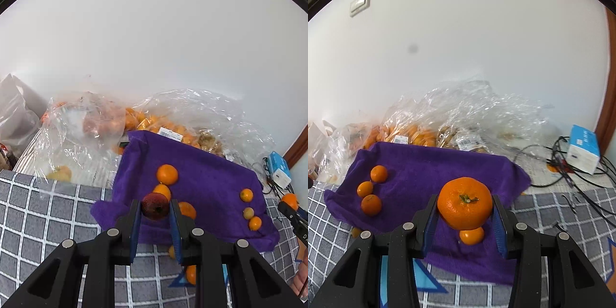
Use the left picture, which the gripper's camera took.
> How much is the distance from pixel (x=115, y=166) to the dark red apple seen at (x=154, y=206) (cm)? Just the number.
18.2
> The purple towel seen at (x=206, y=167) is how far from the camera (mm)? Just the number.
344
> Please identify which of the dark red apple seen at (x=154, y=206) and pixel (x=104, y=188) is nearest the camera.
dark red apple seen at (x=154, y=206)
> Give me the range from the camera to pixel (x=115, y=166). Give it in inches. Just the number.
10.7
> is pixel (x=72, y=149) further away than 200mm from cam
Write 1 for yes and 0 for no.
1
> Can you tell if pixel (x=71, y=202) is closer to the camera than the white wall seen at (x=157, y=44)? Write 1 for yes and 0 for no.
1
